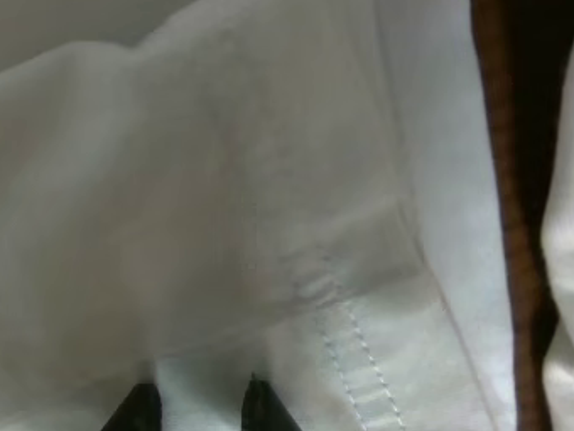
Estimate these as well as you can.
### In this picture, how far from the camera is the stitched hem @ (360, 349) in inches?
4 in

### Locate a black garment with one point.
I'd need a view that shows the black garment, and this one doesn't.

